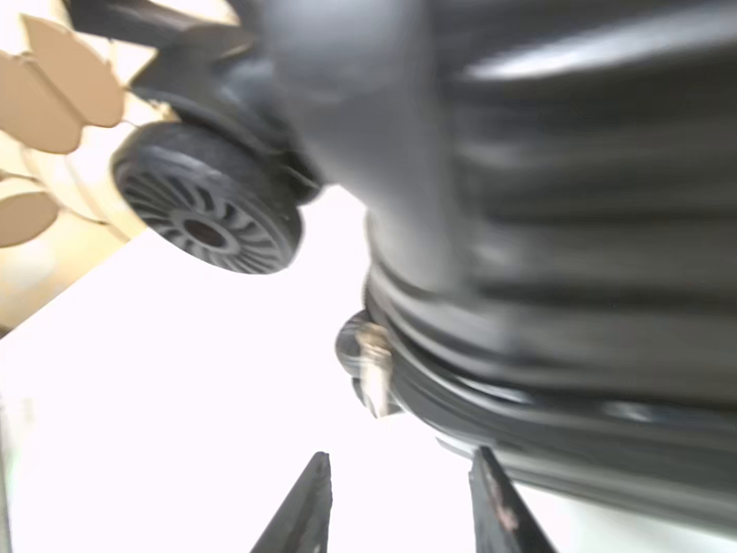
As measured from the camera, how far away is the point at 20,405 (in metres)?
0.37

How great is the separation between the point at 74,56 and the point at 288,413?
59.5cm

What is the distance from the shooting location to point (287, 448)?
0.24m

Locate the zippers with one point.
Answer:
[562,396]

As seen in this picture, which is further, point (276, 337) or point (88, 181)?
point (88, 181)

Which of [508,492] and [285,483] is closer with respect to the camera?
[508,492]

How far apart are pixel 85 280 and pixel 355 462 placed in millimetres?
501

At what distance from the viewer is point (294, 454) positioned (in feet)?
0.76

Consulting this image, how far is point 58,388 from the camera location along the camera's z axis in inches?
14.63

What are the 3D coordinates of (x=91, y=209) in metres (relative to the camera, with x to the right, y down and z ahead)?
(-0.439, -0.100, 0.582)

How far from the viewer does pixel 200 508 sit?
23.2 cm

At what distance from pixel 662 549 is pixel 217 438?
26.4 centimetres

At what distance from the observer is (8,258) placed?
0.52m

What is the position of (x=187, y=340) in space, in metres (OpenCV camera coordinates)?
(-0.174, 0.057, 0.349)

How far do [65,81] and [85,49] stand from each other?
0.178 feet

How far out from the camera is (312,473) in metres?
0.09

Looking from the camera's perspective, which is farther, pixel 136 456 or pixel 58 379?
pixel 58 379

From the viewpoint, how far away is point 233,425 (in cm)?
26.5
